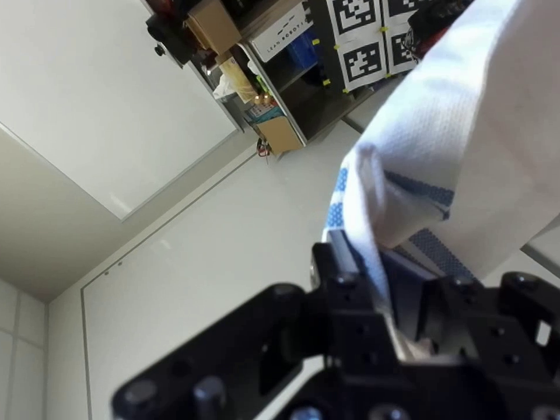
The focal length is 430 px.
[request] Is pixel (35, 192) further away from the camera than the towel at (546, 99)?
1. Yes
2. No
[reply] 1.
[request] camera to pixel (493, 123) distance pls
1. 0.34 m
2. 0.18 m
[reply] 2.
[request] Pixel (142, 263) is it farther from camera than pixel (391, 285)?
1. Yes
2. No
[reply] 1.
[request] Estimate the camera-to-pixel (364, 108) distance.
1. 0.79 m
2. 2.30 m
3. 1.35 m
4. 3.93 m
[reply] 2.
